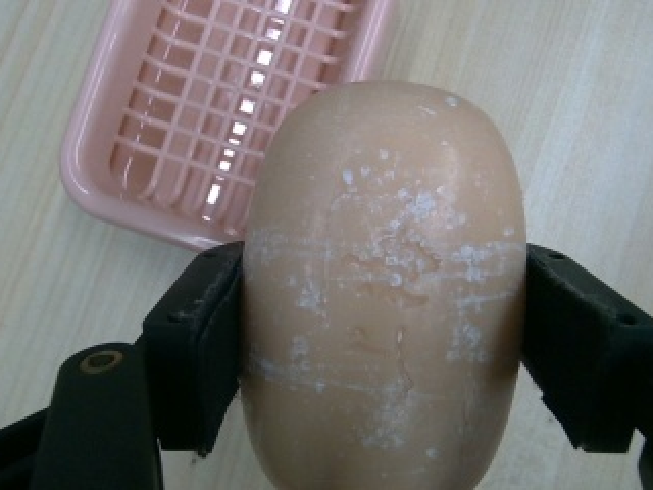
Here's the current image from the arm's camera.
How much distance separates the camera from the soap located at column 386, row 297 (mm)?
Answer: about 72 mm
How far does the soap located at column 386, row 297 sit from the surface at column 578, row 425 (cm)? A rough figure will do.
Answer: about 4 cm
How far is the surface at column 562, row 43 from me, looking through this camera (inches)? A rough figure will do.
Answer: about 6 in
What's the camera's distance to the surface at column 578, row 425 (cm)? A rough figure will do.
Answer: about 7 cm
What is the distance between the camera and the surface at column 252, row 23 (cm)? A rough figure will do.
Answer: about 16 cm
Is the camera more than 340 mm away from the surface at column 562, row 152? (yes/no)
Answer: no
